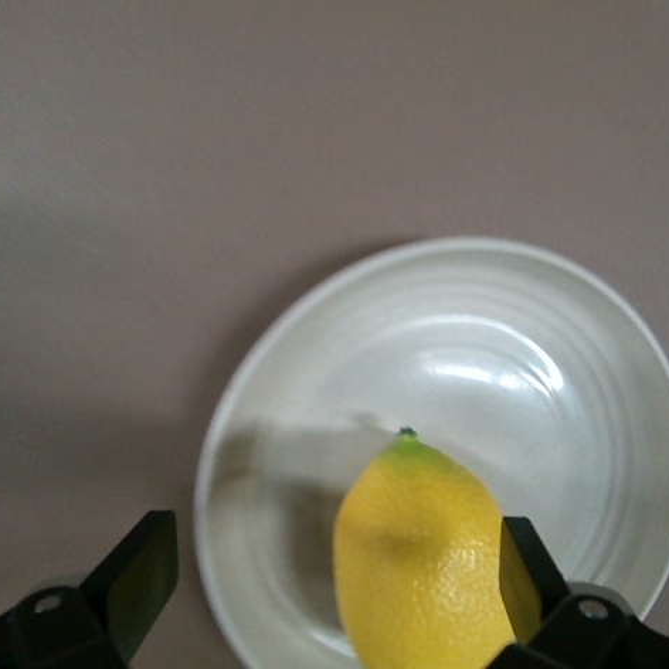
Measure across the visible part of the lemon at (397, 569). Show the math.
Physical span ≈ 6.0 cm
Edges: (336, 597), (505, 520)
Span in pixels = √((505 - 336)² + (597 - 520)²) = 186 px
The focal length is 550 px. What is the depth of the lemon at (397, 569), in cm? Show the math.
Depth = focal length × physical span / span in pixels = 550 × 6.0 / 186 = 17.7 cm
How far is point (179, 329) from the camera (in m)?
0.206
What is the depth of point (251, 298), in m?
0.210
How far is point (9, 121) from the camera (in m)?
0.187
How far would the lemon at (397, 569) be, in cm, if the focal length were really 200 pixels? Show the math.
Depth = focal length × physical span / span in pixels = 200 × 6.0 / 186 = 6.5 cm
